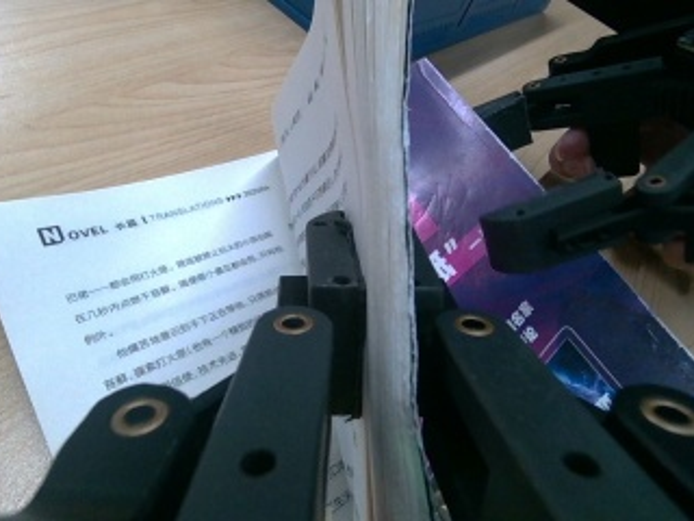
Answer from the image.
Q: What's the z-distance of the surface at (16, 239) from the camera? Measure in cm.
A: approx. 13.6 cm
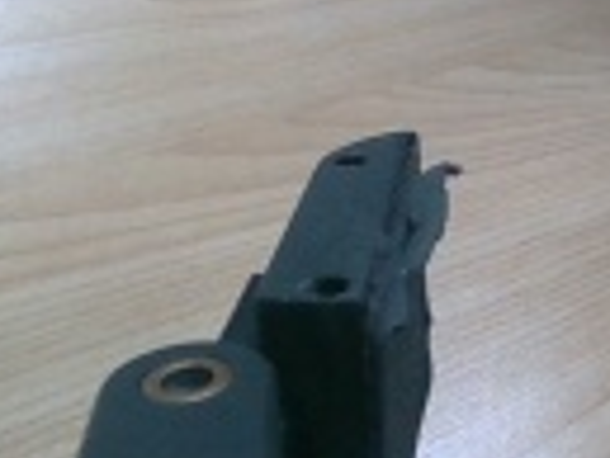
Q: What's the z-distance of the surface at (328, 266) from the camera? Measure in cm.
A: approx. 8.4 cm
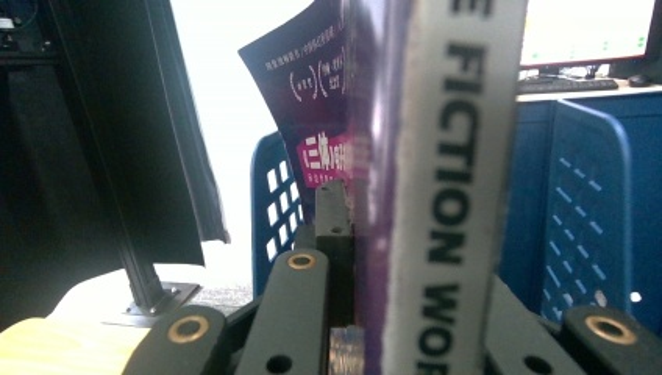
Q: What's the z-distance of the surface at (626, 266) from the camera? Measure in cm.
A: approx. 13.3 cm
